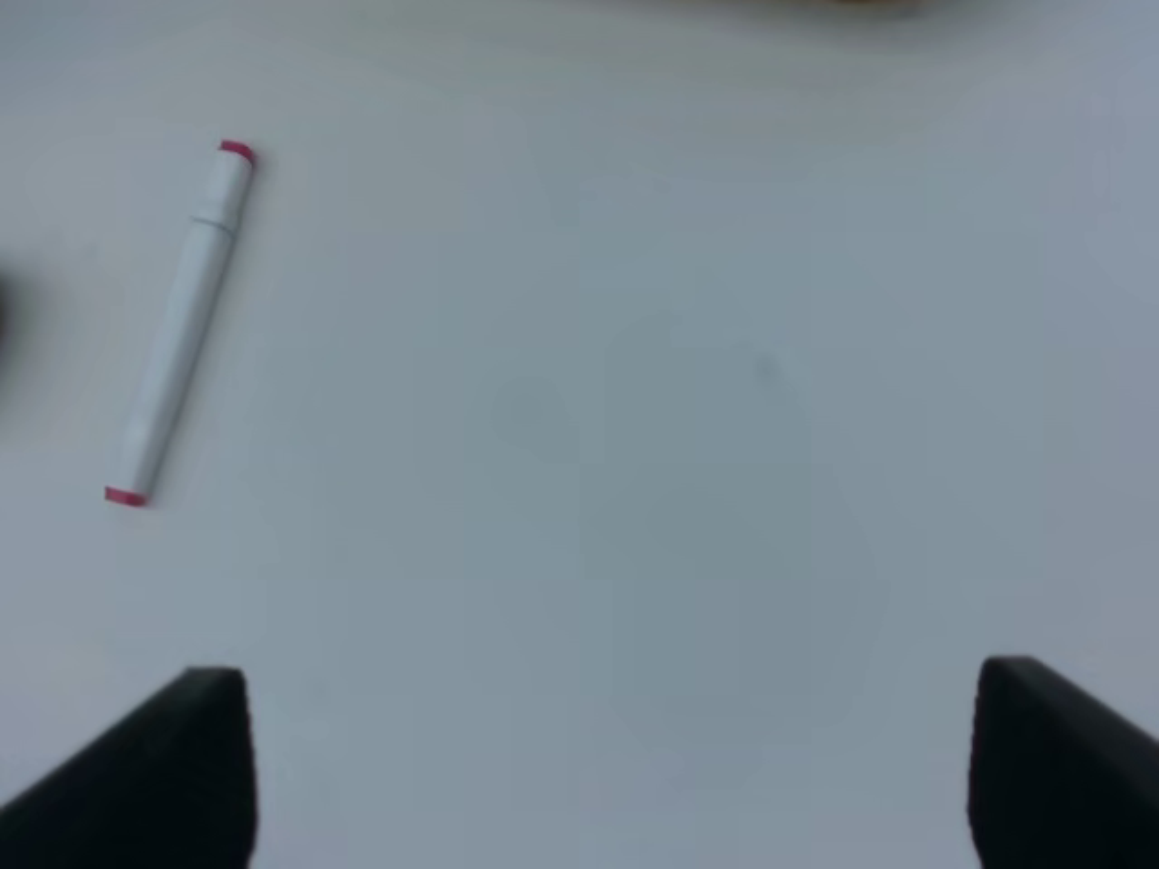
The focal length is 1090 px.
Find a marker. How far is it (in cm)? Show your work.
Position in the image: (178, 326)
Endpoints: (129, 504), (241, 141)
Apparent span = √((241 − 129)² + (504 − 141)²) = 380 px
Real span ≈ 15.7 cm
Distance from the camera = focal length × real span / apparent span = 1090 × 15.7 / 380 = 45.0 cm
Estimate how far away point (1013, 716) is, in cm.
10.7
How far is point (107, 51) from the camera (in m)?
0.48
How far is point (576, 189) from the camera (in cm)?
44.4
